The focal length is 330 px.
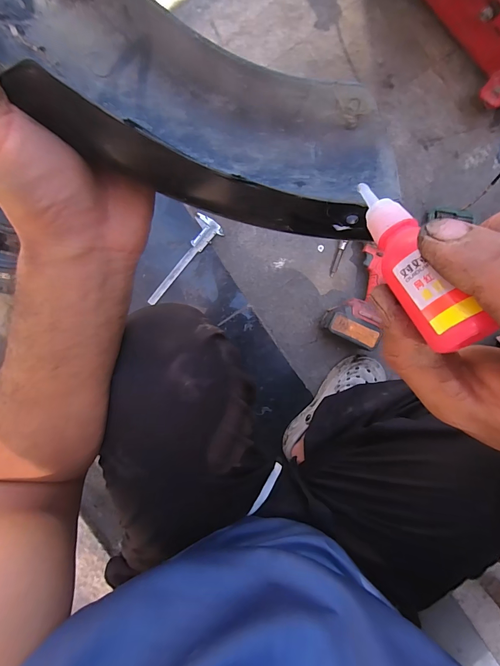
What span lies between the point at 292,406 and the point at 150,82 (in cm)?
65.0

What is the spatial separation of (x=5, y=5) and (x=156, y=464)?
29.3 centimetres

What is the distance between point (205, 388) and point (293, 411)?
0.518 meters

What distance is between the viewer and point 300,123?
214 mm

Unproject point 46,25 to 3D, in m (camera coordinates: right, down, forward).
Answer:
(-0.108, -0.164, 0.174)

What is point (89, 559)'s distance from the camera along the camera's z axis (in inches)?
23.91

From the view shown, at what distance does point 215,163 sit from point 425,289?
163 mm

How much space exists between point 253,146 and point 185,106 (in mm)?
49

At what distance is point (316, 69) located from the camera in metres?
0.695

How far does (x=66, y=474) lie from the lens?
28.0 centimetres

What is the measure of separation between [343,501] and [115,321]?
349mm

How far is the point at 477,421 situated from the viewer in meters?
0.135

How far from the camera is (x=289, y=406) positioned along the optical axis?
74.3 cm

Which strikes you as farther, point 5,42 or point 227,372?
point 227,372

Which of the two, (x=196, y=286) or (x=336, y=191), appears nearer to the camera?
(x=336, y=191)

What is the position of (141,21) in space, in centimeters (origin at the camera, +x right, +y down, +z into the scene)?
(-6.0, -17.1, 17.9)

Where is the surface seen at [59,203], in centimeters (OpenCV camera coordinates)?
(-9.1, -6.2, 15.6)

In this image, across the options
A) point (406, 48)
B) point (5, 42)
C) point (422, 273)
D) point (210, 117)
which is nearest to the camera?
point (422, 273)

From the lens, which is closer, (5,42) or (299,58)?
(5,42)

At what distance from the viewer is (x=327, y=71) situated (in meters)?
0.691

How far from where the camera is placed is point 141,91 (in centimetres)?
20.1

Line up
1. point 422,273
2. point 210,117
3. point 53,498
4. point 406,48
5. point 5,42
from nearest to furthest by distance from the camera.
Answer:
point 422,273, point 5,42, point 210,117, point 53,498, point 406,48

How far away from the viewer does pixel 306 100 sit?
20.4cm
